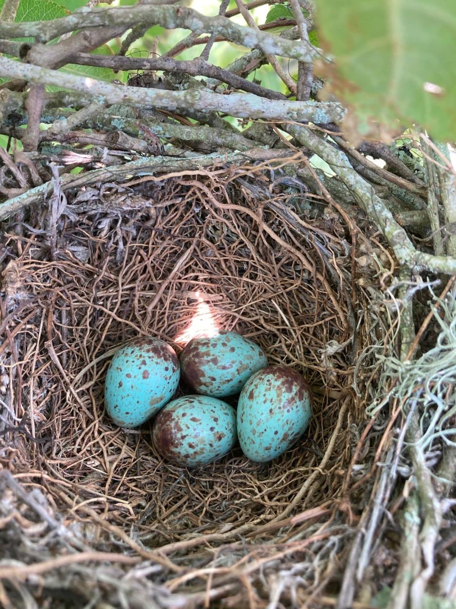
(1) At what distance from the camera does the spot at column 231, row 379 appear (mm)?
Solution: Depth: 191 mm.
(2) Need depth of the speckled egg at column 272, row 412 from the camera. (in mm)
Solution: That's 176 mm.
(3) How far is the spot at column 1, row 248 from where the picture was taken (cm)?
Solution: Looks like 17.0 cm.
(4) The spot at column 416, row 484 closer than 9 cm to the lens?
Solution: No.
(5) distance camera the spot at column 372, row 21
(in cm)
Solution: 10.6 cm, roughly.
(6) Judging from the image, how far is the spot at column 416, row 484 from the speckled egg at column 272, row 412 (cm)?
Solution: I'd say 4.3 cm.
